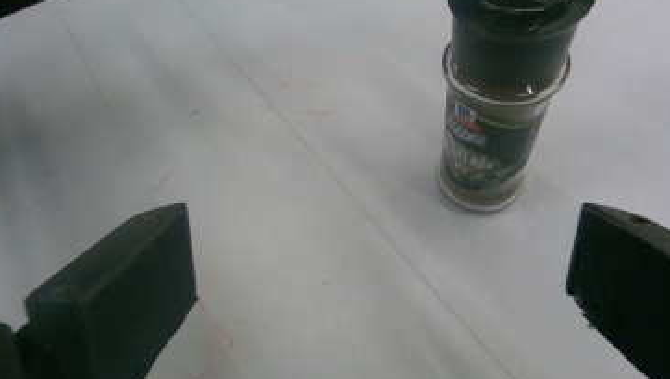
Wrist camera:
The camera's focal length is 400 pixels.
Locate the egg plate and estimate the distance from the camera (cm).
I'd need a view that shows the egg plate, and this one doesn't.
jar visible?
Yep.
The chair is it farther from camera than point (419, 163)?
I don't see any chair in this image.
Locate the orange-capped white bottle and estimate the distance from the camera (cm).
This photo doesn't show any orange-capped white bottle.
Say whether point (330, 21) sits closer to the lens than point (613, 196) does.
Nope.
